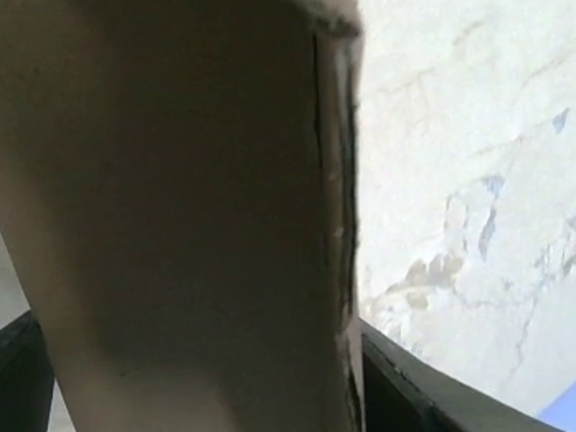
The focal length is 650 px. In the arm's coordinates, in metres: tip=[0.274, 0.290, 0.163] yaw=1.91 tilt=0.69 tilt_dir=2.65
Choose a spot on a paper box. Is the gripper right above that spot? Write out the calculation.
Paper box: at (146, 43)
Spot straight below the gripper: (192, 312)
Error right in the image ≈ -0.024 m
Error up in the image ≈ 0.066 m
Image right, in the arm's axes = (cos(yaw), sin(yaw)) = (cos(1.91), sin(1.91)) = (-0.333, 0.943)
Image up, in the arm's axes = (-sin(yaw), cos(yaw)) = (-0.943, -0.333)
Move = error right · image right + error up · image up = -0.024 · (-0.333, 0.943) + 0.066 · (-0.943, -0.333) = (-0.054, -0.045) m
Target = tip + move = (0.274, 0.290) + (-0.054, -0.045) = (0.220, 0.245) m
Length of the move = √((-0.054)² + (-0.045)²) = 0.070 m
Lined up (within 0.02 m)? 0.070 ≥ 0.02, so no
